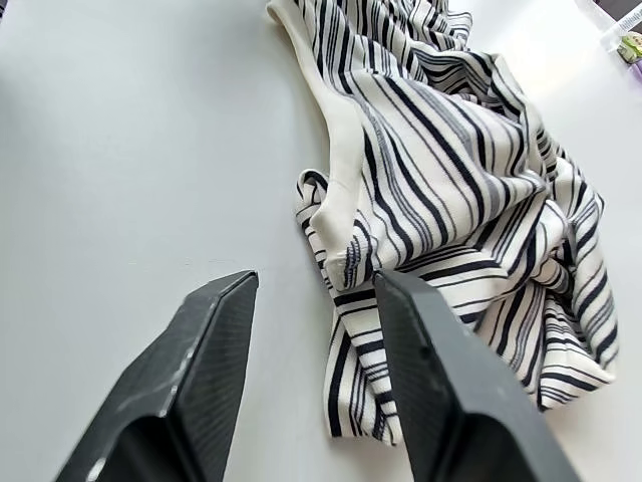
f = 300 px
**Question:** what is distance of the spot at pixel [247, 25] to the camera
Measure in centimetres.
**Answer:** ~19.4 centimetres

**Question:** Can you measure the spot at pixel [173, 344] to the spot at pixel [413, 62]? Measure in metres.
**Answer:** ~0.248 metres

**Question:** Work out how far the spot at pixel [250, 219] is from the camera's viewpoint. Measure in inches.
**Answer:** ~5.6 inches

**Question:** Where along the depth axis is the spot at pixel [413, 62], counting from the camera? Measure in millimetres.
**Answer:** ~223 millimetres

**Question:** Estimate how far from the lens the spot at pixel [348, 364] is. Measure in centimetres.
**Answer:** ~12.8 centimetres

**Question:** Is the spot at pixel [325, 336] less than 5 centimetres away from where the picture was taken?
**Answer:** no

